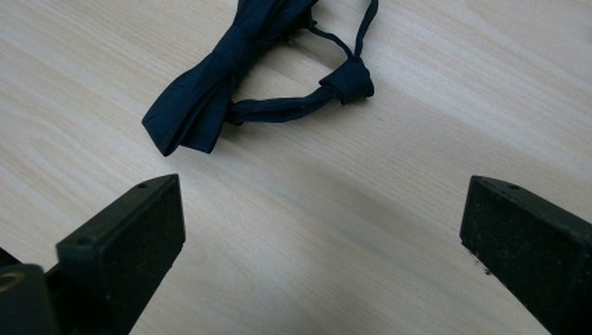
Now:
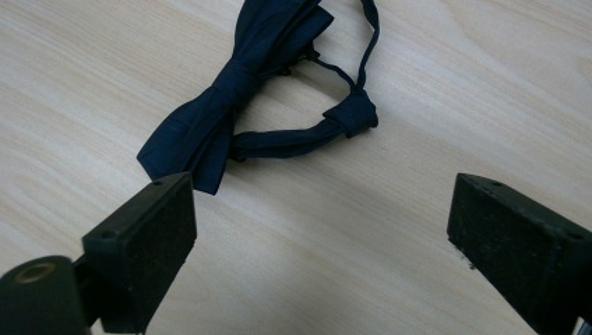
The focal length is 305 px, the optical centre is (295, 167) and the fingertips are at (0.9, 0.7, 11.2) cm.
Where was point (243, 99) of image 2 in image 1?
[242, 66]
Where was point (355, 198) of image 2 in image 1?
[350, 168]
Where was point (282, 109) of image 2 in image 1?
[281, 79]
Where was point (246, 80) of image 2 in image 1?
[245, 46]
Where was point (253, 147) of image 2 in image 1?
[249, 111]
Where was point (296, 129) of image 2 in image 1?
[293, 97]
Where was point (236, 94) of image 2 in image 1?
[235, 59]
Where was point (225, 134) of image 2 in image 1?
[222, 97]
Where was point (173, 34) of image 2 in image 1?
[182, 8]
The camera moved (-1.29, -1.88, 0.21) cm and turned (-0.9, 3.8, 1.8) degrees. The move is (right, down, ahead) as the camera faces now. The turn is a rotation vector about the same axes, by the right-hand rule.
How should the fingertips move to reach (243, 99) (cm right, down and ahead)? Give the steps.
In image 1: (242, 66)
Lens distortion: small
Corrected for the turn = (242, 66) rotated by (0.9, -3.8, -1.8) degrees = (217, 61)
Parallax in y = 61 - 99 = -38 px
Pixels from centre = 61 - 167 = -106 px
Depth = (focal length * move down - pixels from centre * move ahead) / parallax = (305 * (-1.88) - (-106) * 0.21) / (-38) = (-573.4 - (-22.26)) / (-38) = -551.14 / (-38) = 14.5 cm
Right of the camera = (x - centre x) * depth / focal length = (243 - 295) * 14.5 / 305 = -2.5 cm
Down from the camera = (y - centre y) * depth / focal length = (99 - 167) * 14.5 / 305 = -3.2 cm
Offset = (right, down, depth) - fingertips = (-2.5, -3.2, 14.5) - (0.9, 0.7, 11.2) = (-3.4, -3.9, 3.3) cm
Is that point where the fingertips would close? no
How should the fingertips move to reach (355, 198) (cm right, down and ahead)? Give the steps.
In image 1: (350, 168)
Lens distortion: small
Corrected for the turn = (350, 168) rotated by (0.9, -3.8, -1.8) degrees = (329, 162)
Parallax in y = 162 - 198 = -36 px
Pixels from centre = 162 - 167 = -5 px
Depth = (focal length * move down - pixels from centre * move ahead) / parallax = (305 * (-1.88) - (-5) * 0.21) / (-36) = (-573.4 - (-1.05)) / (-36) = -572.35 / (-36) = 15.9 cm
Right of the camera = (x - centre x) * depth / focal length = (355 - 295) * 15.9 / 305 = 3.1 cm
Down from the camera = (y - centre y) * depth / focal length = (198 - 167) * 15.9 / 305 = 1.6 cm
Offset = (right, down, depth) - fingertips = (3.1, 1.6, 15.9) - (0.9, 0.7, 11.2) = (2.2, 0.9, 4.7) cm
Is that point where the fingertips would close? no
